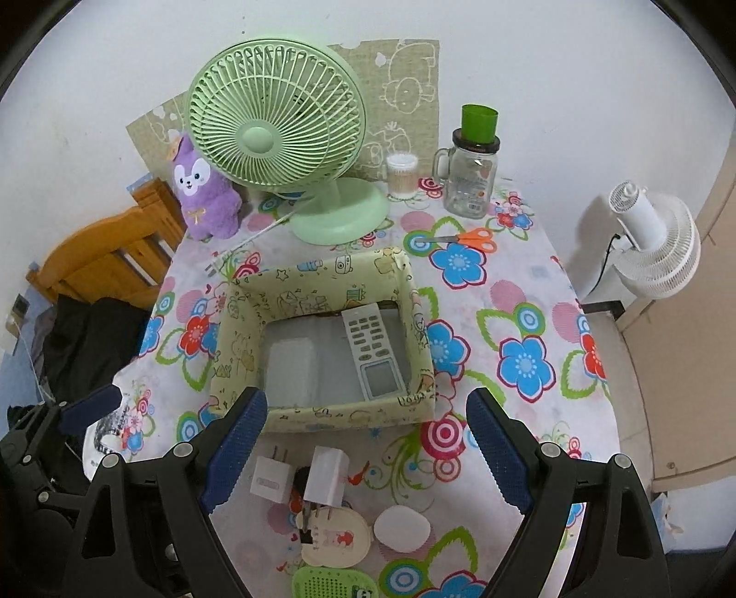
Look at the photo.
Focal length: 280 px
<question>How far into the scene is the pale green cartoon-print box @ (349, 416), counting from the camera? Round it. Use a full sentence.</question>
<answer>The pale green cartoon-print box @ (349, 416) appears at a camera distance of 21 centimeters.</answer>
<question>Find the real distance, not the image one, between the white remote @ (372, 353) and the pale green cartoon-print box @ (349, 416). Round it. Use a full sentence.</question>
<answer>The estimated distance from the pale green cartoon-print box @ (349, 416) to the white remote @ (372, 353) is 10 centimeters.</answer>
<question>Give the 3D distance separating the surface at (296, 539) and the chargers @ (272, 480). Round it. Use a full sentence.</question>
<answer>The real-world distance between the surface at (296, 539) and the chargers @ (272, 480) is approximately 8 centimeters.</answer>
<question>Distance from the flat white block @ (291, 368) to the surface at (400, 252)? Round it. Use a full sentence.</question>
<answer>A straight line from the surface at (400, 252) to the flat white block @ (291, 368) would be 16 centimeters long.</answer>
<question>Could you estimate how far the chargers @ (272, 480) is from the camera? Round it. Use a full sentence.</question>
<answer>The distance between the camera and the chargers @ (272, 480) comes out to 24 centimeters.</answer>
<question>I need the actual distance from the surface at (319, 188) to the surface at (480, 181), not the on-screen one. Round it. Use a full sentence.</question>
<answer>Between the surface at (319, 188) and the surface at (480, 181), the distance is 25 centimeters.</answer>
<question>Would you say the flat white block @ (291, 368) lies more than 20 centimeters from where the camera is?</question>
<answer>Yes</answer>
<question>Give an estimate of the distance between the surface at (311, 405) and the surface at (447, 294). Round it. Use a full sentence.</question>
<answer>The estimated distance from the surface at (447, 294) to the surface at (311, 405) is 22 centimeters.</answer>
